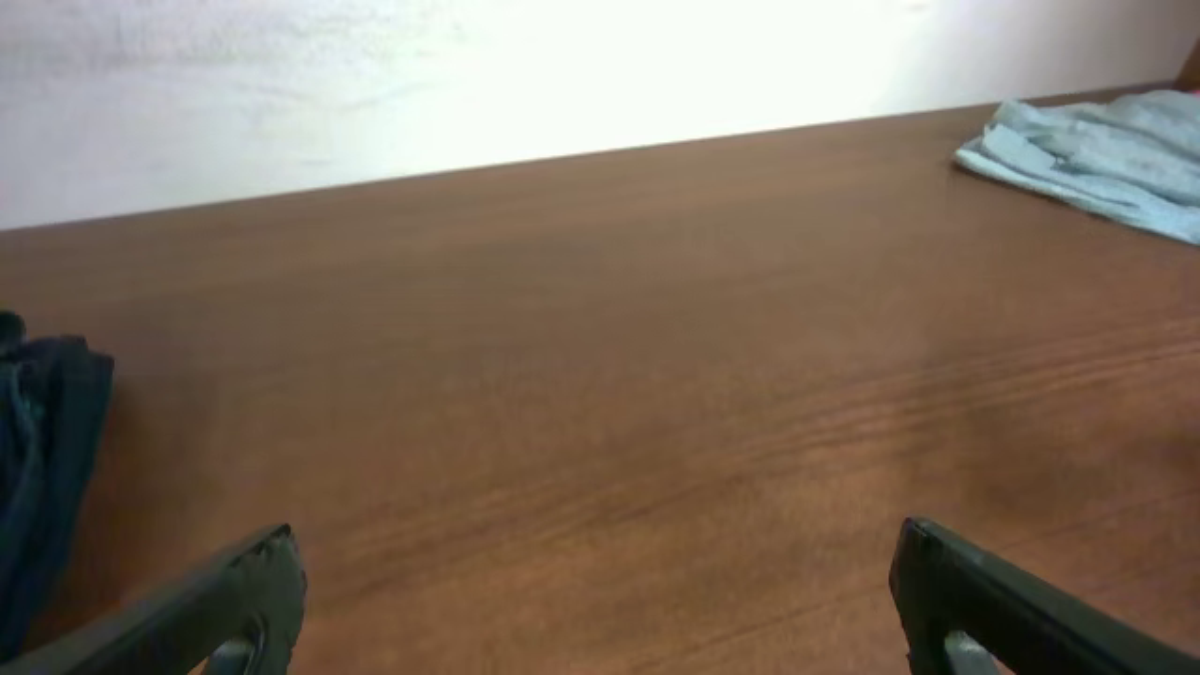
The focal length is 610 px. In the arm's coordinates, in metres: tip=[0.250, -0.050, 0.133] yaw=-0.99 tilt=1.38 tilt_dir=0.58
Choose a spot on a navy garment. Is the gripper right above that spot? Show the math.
Navy garment: pixel (57, 375)
Where the gripper would land: below the picture
Error right in the picture ≈ -0.250 m
Error up in the picture ≈ 0.152 m
Picture right, in the arm's axes = (cos(yaw), sin(yaw)) = (cos(-0.99), sin(-0.99)) = (0.549, -0.836)
Picture up, in the arm's axes = (-sin(yaw), cos(yaw)) = (0.836, 0.549)
Move = error right * picture right + error up * picture up = -0.250 * (0.549, -0.836) + 0.152 * (0.836, 0.549) = (-0.010, 0.292) m
Goal = tip + move = (0.250, -0.050) + (-0.010, 0.292) = (0.240, 0.242) m
Distance to move = sqrt((-0.010)^2 + 0.292^2) = 0.292 m
Lined up (within 0.02 m)? 0.292 >= 0.02, so no
